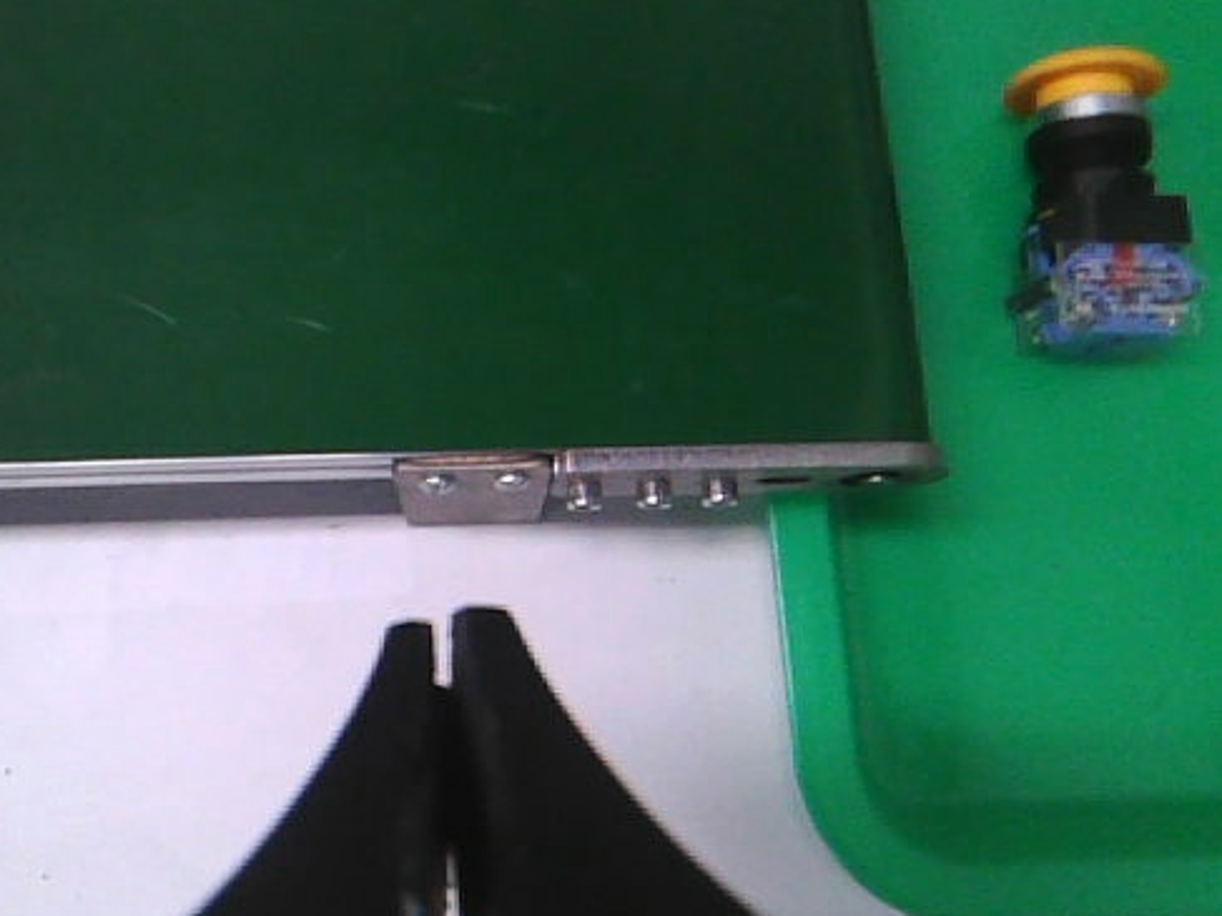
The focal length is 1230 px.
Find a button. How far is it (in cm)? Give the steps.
Location: (1097, 207)
Opposite edges: (1073, 52), (1111, 348)
Size in the image = √((1111 - 1073)² + (348 - 52)²) = 298 px
True size ≈ 7.5 cm
Depth = focal length × true size / size in the image = 1230 × 7.5 / 298 = 31.0 cm
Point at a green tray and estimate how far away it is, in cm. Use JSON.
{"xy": [1012, 756], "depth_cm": 30.2}
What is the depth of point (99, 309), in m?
0.263
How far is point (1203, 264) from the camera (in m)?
0.336
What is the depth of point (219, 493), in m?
0.275
